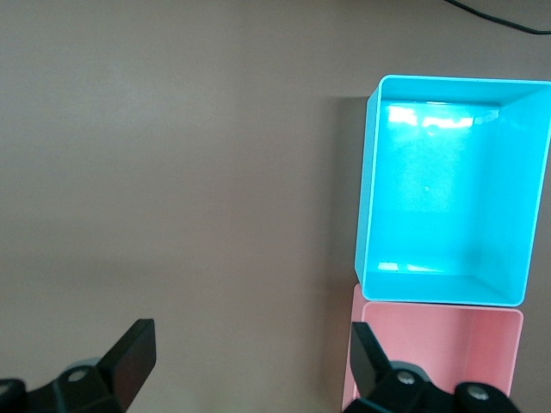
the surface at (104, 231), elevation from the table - 0 inches
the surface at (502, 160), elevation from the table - 1 inch
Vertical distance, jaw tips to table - 16 inches
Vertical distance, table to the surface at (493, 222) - 1 inch
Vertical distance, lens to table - 22 inches
